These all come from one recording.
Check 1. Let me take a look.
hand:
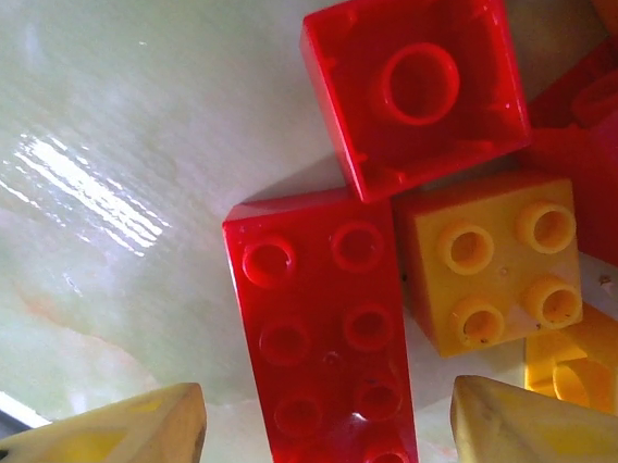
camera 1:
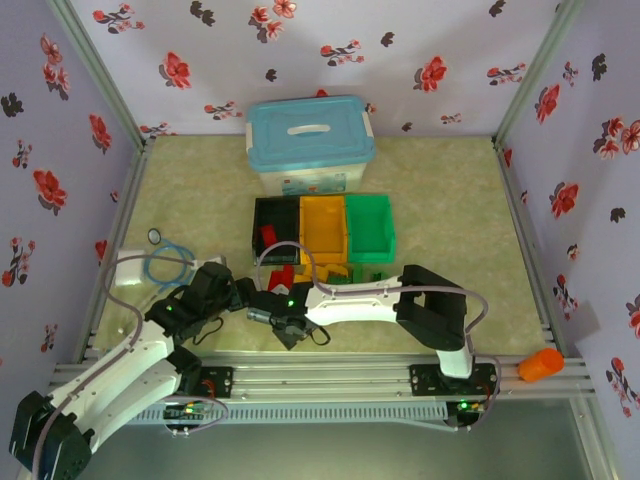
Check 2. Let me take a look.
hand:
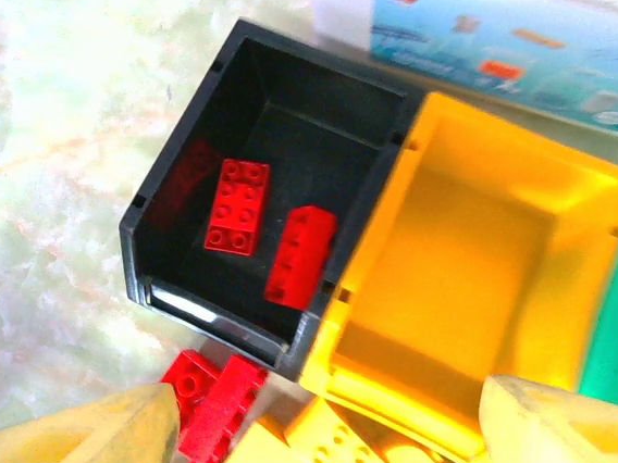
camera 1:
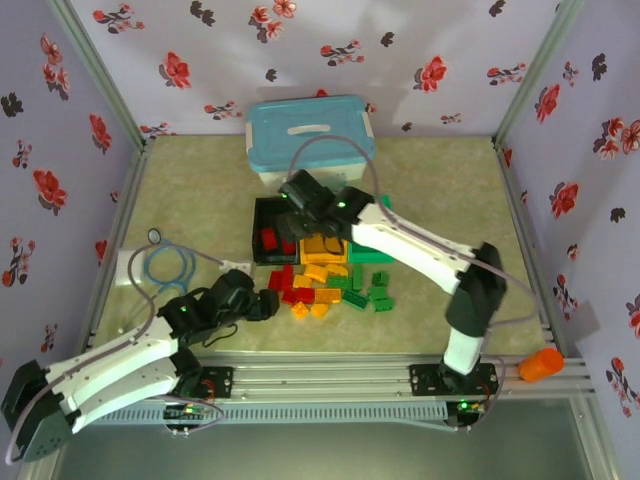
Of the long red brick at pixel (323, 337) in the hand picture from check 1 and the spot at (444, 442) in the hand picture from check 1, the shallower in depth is the long red brick at pixel (323, 337) in the hand picture from check 1.
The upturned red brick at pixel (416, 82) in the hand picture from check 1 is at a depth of 7.5 cm.
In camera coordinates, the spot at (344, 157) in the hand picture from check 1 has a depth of 7.8 cm.
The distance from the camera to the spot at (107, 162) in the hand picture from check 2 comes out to 32.5 cm.
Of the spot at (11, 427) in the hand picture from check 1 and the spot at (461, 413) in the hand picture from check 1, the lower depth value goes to the spot at (461, 413) in the hand picture from check 1.
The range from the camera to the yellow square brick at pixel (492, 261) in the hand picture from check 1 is 8.1 cm.
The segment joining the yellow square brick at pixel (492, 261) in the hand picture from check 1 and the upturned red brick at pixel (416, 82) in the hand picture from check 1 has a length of 3.7 cm.
